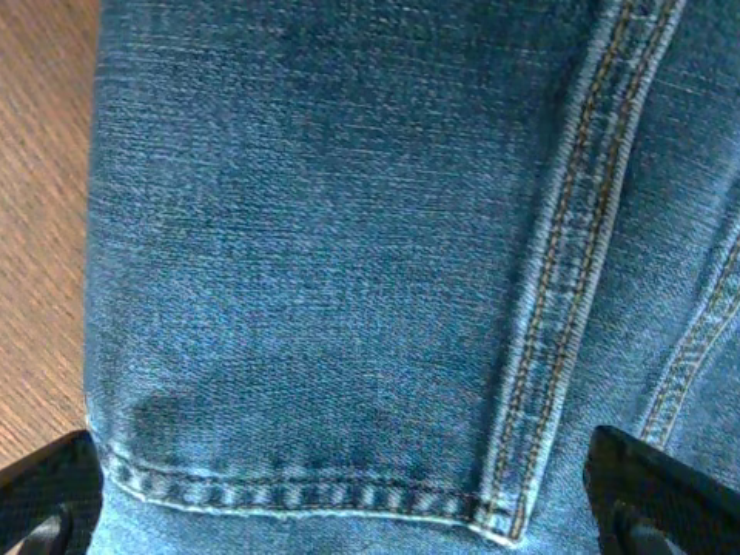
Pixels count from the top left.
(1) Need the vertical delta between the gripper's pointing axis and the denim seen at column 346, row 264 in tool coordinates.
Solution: Moving 2.9 centimetres up aligns it.
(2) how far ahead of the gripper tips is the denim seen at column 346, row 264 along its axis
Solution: Around 2.5 centimetres to go.
